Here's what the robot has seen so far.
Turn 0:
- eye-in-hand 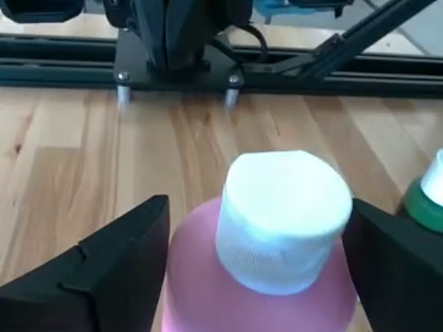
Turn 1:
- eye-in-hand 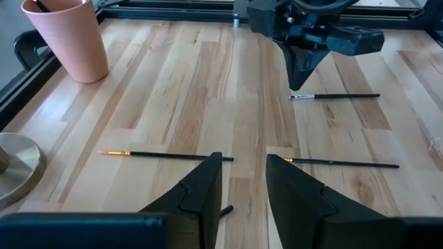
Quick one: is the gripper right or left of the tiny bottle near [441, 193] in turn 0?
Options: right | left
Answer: left
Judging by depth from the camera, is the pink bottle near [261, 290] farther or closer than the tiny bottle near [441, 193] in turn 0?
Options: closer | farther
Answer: closer
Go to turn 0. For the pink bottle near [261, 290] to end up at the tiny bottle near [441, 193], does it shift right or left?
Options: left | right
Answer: right
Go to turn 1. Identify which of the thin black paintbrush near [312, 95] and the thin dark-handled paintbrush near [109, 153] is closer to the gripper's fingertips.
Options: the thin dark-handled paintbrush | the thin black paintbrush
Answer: the thin dark-handled paintbrush
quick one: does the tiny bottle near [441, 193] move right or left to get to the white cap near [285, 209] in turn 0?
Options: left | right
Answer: left
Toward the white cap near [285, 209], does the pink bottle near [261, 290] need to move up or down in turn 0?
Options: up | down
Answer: up
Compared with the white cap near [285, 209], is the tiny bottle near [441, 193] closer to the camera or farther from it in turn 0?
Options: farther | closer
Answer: farther
